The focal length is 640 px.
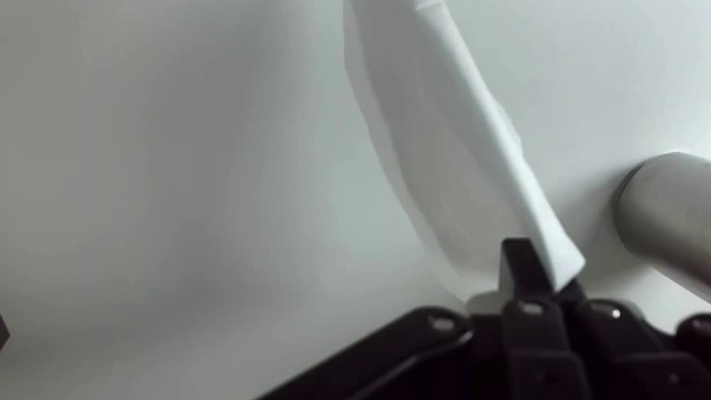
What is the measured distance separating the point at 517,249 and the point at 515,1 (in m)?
0.333

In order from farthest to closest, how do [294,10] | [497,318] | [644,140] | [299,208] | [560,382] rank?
[644,140], [299,208], [294,10], [497,318], [560,382]

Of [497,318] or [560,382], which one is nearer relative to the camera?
[560,382]

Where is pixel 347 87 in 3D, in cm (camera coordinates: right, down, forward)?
(-0.5, -7.7, 44.5)

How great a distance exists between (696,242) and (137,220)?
380 millimetres

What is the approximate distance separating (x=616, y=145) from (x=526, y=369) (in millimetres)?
442

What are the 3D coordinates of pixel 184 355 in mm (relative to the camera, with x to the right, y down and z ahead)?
(-126, 116, 489)

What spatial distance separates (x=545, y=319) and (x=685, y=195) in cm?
38.2

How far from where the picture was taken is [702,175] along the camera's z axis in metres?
0.452

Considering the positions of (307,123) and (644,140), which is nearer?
(307,123)

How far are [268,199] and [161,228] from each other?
0.245 feet

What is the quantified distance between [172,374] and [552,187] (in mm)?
323

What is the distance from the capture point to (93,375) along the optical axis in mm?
482

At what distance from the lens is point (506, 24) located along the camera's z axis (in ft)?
1.473

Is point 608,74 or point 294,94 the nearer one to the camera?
point 294,94

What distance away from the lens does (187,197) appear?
0.452 m

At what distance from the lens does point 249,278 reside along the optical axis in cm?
47.8

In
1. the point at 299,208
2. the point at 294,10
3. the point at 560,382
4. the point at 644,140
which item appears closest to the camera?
the point at 560,382

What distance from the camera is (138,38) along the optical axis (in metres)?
0.416

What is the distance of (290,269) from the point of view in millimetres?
481

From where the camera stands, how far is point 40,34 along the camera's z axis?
408mm

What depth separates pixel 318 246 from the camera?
0.479 meters

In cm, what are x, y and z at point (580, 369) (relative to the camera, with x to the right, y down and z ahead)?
(3.5, 2.7, 9.7)
